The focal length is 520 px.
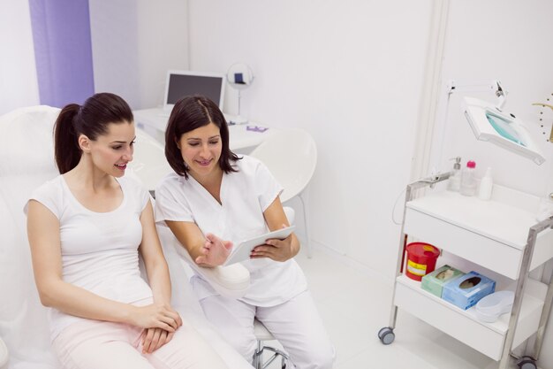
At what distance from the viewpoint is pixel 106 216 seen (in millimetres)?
1448

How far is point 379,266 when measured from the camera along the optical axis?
2.78 metres

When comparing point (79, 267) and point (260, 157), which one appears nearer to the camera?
point (79, 267)

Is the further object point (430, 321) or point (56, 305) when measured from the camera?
point (430, 321)

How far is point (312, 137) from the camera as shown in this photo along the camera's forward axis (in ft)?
9.59

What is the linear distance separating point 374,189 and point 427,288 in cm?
73

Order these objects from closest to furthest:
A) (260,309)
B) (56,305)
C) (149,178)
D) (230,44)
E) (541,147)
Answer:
(56,305), (260,309), (541,147), (149,178), (230,44)

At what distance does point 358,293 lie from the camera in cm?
268

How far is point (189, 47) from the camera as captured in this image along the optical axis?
150 inches

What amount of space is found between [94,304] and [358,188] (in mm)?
1744

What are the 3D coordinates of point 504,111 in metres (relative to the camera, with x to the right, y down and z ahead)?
(0.88, -0.28, 1.99)

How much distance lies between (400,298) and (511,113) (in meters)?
0.87

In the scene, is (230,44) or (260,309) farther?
(230,44)

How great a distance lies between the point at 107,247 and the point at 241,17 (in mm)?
2238

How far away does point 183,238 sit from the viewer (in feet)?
5.13

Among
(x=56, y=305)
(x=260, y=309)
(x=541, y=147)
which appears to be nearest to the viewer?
(x=56, y=305)

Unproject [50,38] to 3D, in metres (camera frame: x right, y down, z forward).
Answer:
(-1.30, -0.84, 2.98)

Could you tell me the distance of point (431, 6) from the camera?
2.23 metres

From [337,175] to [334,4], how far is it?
90cm

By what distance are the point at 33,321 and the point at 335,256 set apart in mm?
1854

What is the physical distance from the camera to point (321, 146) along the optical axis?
9.61 ft

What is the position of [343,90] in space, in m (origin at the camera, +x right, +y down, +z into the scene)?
(0.35, -0.49, 2.72)

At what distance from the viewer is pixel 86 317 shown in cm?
132
